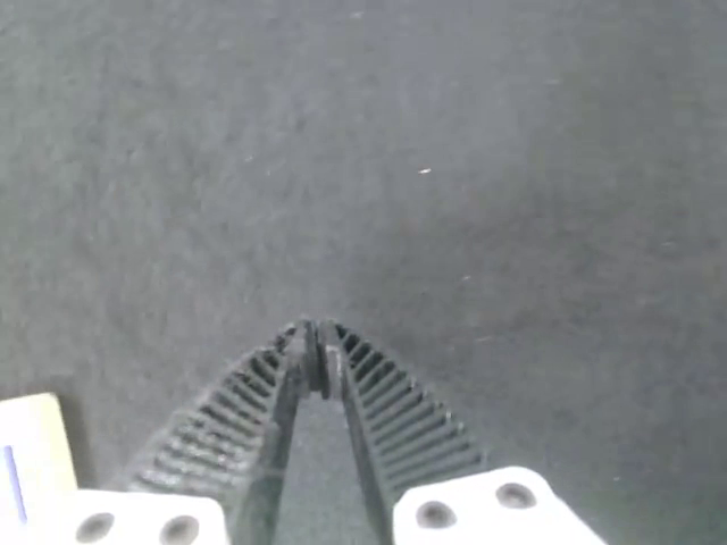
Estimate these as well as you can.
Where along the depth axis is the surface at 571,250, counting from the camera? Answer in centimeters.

14.2 centimeters from the camera.

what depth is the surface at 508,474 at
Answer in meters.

Close to 0.079 meters.

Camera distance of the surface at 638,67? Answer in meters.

The camera is 0.141 meters from the surface at 638,67.

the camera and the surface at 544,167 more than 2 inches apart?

yes

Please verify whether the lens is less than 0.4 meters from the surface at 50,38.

yes

